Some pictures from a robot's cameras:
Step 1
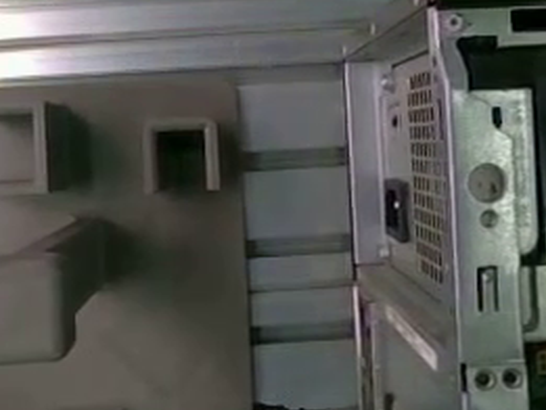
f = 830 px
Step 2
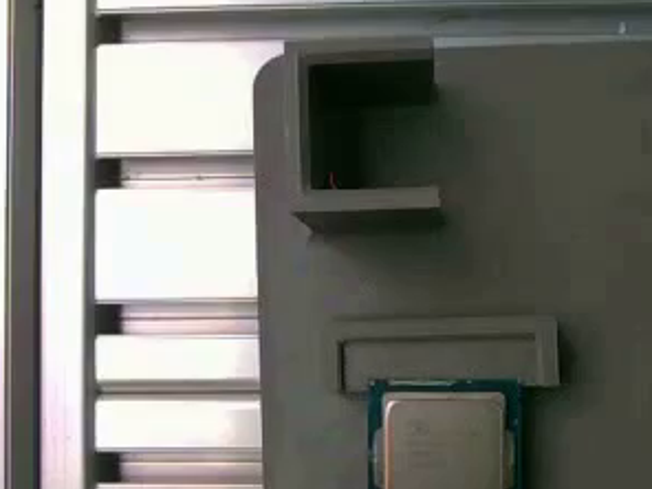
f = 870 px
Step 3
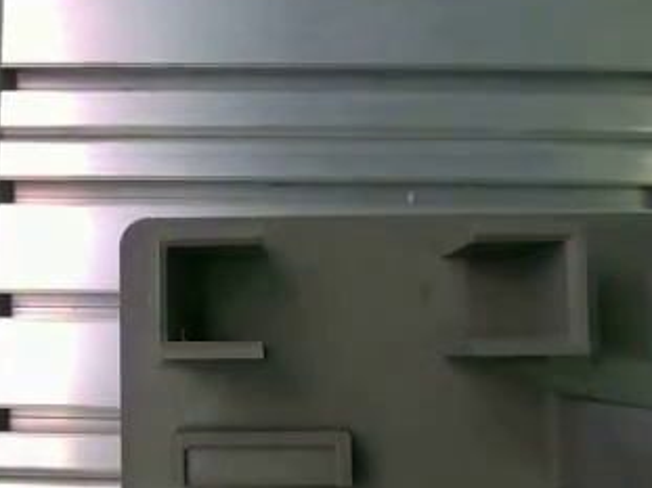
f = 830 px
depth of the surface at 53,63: 28.8 cm.
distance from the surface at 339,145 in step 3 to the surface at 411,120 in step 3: 2.7 cm.
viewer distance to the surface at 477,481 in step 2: 20.4 cm.
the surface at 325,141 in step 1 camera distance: 38.4 cm.
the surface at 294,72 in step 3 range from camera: 29.7 cm.
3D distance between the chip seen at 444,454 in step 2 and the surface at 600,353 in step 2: 4.4 cm.
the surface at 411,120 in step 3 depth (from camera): 29.8 cm.
